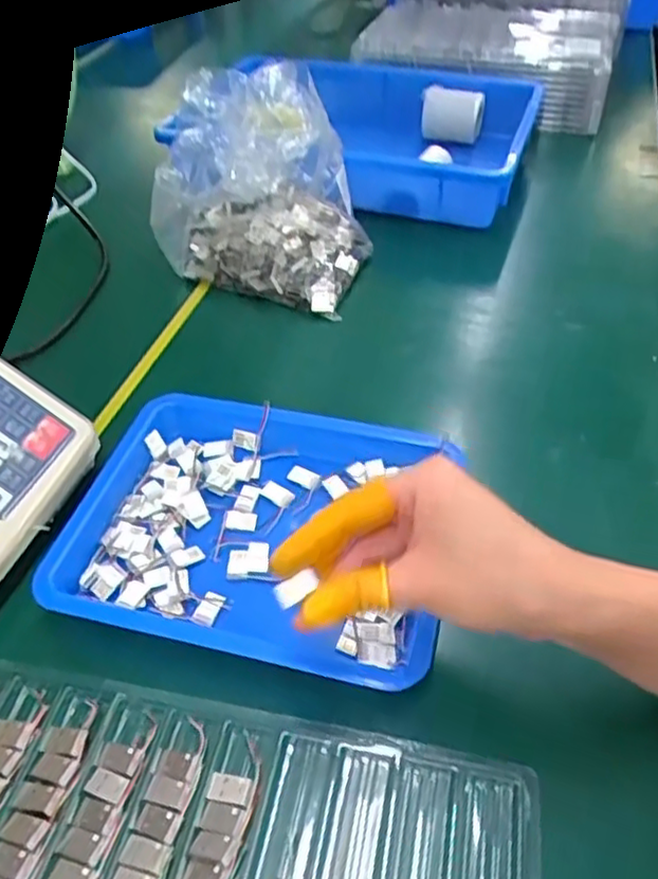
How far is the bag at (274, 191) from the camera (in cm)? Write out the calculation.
Endpoints: (284, 60), (285, 305)
True size ≈ 21.7 cm
Size in pixels = √((285 - 284)² + (305 - 60)²) = 245 px
Focal length ≈ 700 px
Depth = focal length · true size / size in pixels = 700 · 21.7 / 245 = 62.0 cm
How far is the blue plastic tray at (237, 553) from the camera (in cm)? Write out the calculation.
Endpoints: (52, 544), (439, 636)
True size ≈ 23.5 cm
Size in pixels = √((439 - 52)² + (636 - 544)²) = 398 px
Depth = focal length · true size / size in pixels = 700 · 23.5 / 398 = 41.3 cm
